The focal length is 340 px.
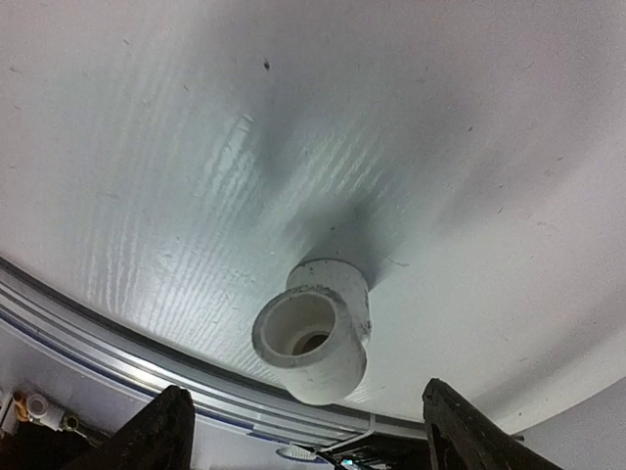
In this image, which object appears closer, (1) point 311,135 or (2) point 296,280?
(1) point 311,135

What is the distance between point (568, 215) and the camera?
0.12 metres

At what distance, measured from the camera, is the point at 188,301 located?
0.17 meters

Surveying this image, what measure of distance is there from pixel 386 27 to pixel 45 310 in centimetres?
26.0

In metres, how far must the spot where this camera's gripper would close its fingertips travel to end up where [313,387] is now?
0.01

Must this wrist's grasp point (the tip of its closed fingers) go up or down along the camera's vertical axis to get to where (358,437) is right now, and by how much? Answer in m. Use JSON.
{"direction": "down", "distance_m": 0.140}

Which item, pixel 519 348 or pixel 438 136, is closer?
pixel 438 136

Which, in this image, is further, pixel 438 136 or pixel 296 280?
pixel 296 280

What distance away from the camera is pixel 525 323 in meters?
0.17

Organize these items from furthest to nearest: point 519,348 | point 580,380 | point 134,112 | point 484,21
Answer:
point 580,380 → point 519,348 → point 134,112 → point 484,21

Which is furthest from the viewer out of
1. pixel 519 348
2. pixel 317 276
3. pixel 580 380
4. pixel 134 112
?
pixel 580 380

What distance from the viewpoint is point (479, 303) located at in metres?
0.16

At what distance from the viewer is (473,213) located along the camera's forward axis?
0.13m

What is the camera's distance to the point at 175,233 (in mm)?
143

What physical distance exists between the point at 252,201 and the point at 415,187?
62mm

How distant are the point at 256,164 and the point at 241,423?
0.25 metres

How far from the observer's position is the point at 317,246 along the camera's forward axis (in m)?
0.14

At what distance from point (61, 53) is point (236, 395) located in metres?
0.24

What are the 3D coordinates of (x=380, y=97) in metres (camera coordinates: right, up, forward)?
(0.024, 0.044, 0.100)

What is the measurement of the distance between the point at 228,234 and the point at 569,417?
0.47 metres

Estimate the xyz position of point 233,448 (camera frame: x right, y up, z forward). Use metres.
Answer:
(-0.091, -0.268, 0.359)

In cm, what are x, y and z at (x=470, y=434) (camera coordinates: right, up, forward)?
(4.0, -4.8, 6.5)

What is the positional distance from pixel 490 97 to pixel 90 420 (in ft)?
1.83

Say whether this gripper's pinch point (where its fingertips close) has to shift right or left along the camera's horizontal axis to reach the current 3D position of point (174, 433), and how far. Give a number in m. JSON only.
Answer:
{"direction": "left", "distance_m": 0.040}

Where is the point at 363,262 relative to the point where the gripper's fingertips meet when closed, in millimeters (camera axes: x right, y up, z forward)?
(23, 39, 54)

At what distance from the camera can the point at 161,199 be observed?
13.1 centimetres

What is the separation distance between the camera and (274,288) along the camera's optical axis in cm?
16.3
